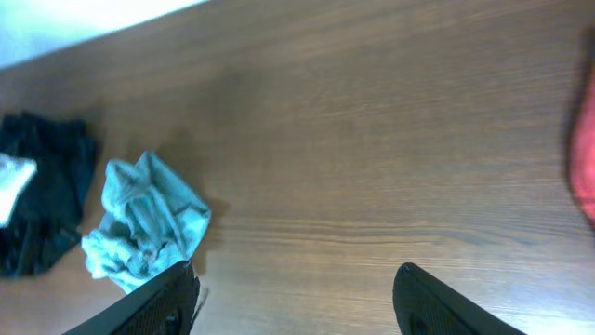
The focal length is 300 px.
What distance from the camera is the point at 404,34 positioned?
1.337 feet

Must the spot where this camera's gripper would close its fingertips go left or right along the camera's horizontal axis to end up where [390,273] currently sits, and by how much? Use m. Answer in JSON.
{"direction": "right", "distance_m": 0.121}

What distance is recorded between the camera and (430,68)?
1.281ft

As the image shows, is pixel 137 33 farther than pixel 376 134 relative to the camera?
Yes

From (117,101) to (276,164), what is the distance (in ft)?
1.206

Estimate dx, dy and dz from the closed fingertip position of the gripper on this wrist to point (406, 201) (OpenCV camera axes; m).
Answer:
(0.142, 0.009, 0.287)

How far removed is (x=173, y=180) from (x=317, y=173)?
0.793 feet

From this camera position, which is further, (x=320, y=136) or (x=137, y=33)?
(x=137, y=33)

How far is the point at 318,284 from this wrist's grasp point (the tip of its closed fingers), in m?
0.338

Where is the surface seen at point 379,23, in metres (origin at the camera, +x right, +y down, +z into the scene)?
(0.119, -0.200, 0.421)

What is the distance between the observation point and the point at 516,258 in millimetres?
334

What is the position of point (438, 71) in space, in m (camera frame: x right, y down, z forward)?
(0.185, -0.123, 0.387)

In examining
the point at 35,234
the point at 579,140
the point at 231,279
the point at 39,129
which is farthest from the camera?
the point at 39,129

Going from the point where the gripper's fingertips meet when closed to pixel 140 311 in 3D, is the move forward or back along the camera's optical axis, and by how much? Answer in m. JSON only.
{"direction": "back", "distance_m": 0.032}

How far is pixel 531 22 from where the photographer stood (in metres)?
0.357

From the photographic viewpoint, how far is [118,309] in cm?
6.3

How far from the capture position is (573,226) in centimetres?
32.0

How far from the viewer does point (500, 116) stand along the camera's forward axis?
1.169ft

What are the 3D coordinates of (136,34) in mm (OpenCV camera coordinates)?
(-312, -259, 590)

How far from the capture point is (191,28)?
541 millimetres

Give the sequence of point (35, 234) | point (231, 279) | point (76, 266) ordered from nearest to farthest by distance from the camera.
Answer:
point (231, 279) → point (35, 234) → point (76, 266)

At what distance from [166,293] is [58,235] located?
2.106 feet

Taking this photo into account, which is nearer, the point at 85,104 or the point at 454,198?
the point at 454,198

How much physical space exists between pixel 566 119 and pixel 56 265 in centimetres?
85.4

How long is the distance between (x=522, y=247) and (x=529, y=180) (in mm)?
77

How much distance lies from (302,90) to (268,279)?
0.280 m

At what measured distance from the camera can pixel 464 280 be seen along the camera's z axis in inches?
13.74
